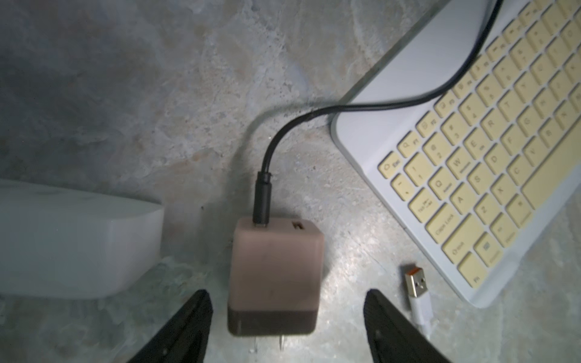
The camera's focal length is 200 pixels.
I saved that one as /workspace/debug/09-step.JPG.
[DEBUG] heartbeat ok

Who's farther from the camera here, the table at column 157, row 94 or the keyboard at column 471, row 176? keyboard
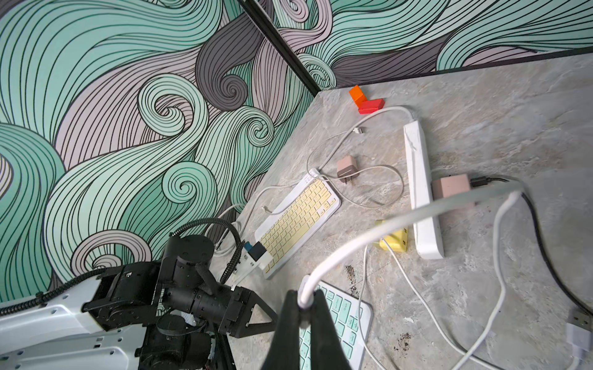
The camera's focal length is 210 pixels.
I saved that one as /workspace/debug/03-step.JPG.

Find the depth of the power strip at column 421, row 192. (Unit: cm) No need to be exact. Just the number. 31
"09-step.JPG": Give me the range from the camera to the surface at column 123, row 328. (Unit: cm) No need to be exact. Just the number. 10
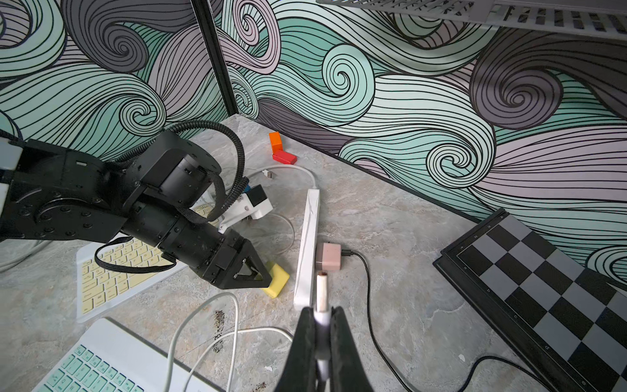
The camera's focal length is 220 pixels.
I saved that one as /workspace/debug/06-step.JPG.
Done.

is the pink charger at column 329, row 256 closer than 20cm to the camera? Nope
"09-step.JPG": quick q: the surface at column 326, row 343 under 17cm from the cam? Yep
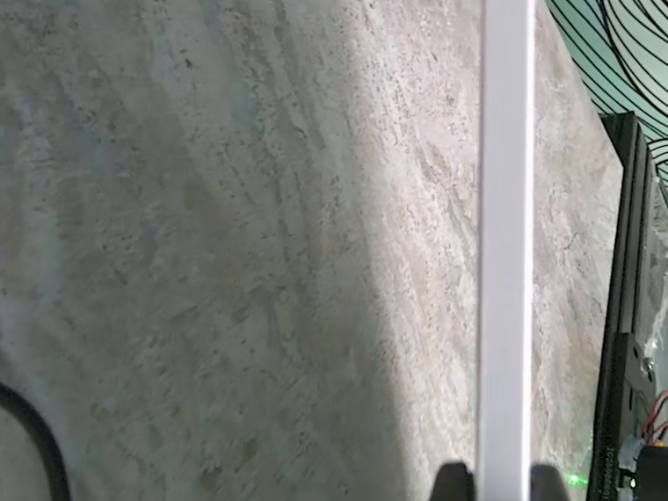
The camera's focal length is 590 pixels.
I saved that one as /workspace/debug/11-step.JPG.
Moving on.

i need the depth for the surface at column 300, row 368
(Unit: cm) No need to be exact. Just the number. 21
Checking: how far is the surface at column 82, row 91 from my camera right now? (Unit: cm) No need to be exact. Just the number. 17
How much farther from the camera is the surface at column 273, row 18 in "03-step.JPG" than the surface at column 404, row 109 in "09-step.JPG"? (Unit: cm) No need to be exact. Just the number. 53
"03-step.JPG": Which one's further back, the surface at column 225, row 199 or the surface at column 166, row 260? surface at column 225, row 199
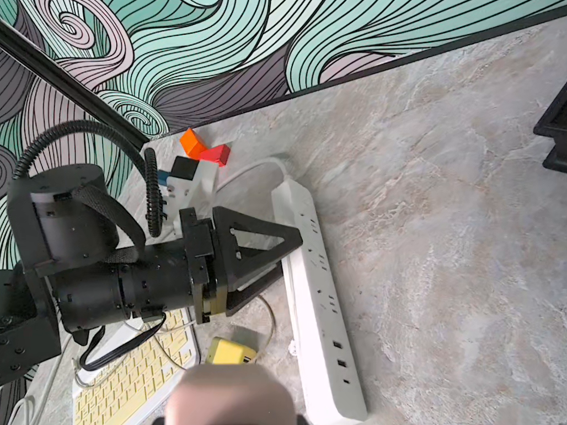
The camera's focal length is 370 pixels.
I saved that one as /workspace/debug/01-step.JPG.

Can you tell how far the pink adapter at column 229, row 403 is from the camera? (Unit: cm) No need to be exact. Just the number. 7
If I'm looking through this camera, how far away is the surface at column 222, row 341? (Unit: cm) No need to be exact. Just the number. 37
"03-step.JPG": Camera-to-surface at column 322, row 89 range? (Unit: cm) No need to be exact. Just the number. 80
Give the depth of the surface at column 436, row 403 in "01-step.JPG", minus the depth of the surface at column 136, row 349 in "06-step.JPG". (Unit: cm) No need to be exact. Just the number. -5
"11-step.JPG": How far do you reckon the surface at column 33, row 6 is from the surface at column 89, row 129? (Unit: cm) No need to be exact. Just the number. 3
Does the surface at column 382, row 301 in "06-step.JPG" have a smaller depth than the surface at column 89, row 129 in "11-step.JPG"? Nope
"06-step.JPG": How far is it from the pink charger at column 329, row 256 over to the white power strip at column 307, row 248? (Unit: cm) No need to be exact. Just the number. 4
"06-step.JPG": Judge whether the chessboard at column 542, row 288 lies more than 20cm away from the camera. Yep
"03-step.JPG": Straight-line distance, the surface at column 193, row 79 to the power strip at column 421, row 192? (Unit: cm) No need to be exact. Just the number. 66
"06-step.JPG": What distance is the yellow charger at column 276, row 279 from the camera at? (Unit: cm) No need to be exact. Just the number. 37
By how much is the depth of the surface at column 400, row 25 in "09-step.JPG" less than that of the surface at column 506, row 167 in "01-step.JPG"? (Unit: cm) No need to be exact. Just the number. 20
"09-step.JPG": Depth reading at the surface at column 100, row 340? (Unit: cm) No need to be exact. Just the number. 10
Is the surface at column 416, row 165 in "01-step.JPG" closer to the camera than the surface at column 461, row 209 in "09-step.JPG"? Nope
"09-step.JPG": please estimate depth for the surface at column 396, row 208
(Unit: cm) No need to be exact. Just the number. 12
